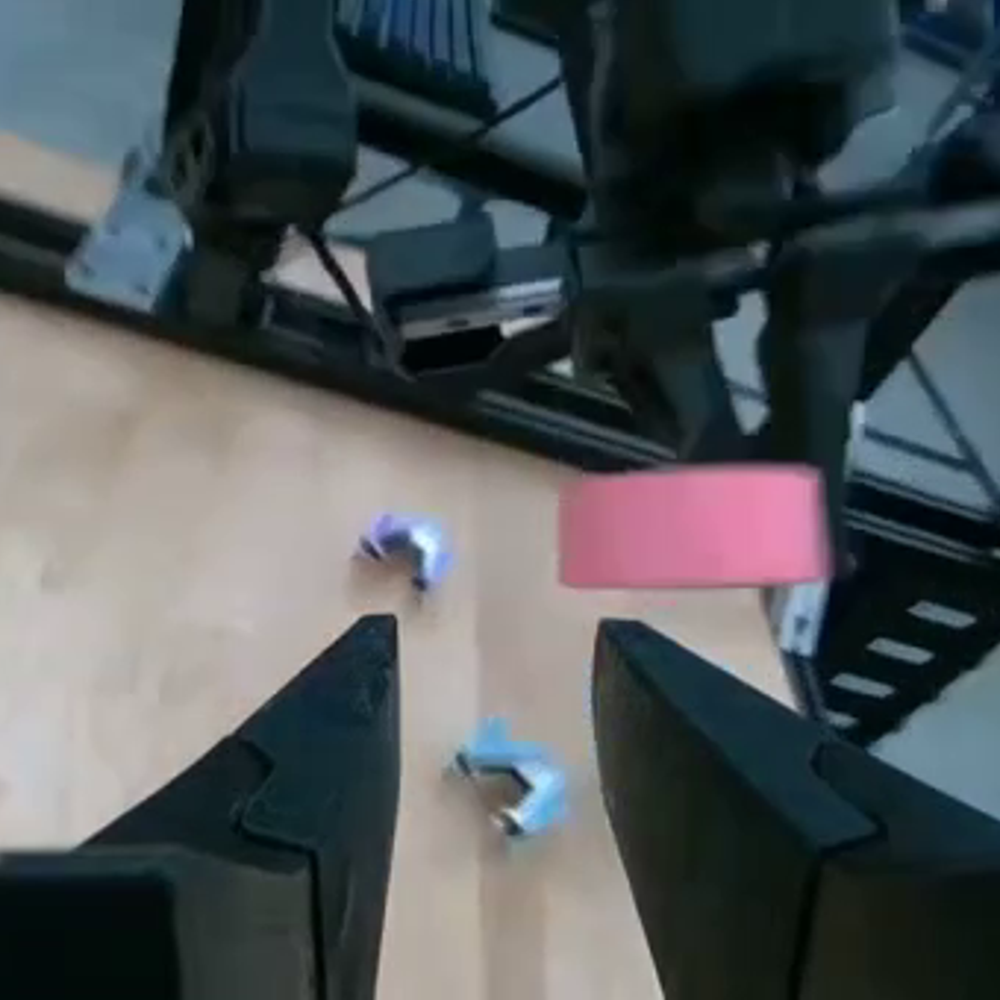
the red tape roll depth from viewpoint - 205 millimetres
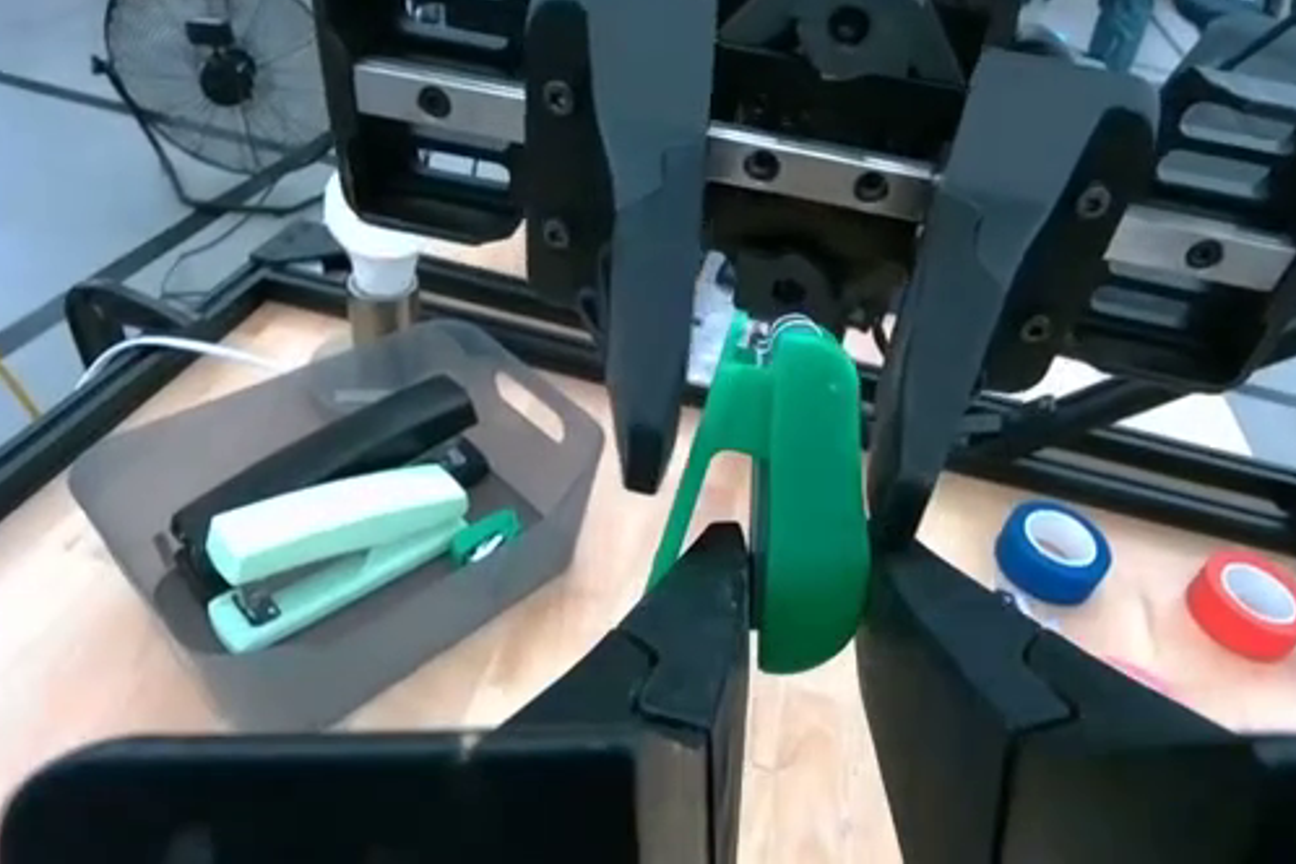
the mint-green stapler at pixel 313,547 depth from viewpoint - 365 millimetres
